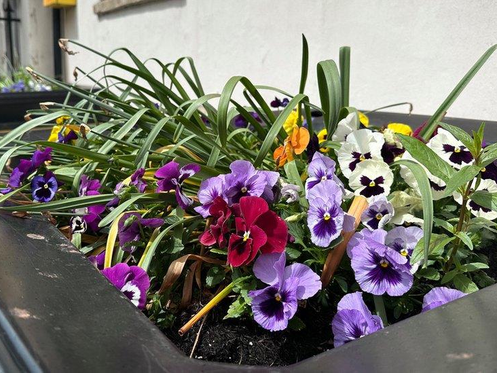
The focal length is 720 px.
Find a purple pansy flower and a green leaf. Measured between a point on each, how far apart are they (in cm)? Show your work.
Purple pansy flower: at (280, 290), depth: about 68.7 cm
Green leaf: at (468, 79), depth: about 90.7 cm
Offset in the image plane: about 35.0 cm
Depth offset = 90.7 - 68.7 = 22.0 cm
Straight-line distance = sqrt(offset in the image plane^2 + depth offset^2) = sqrt(35.0^2 + 22.0^2) = 41.3 cm
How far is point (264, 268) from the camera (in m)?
0.699
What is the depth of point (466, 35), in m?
1.262
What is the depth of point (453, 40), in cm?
128.8
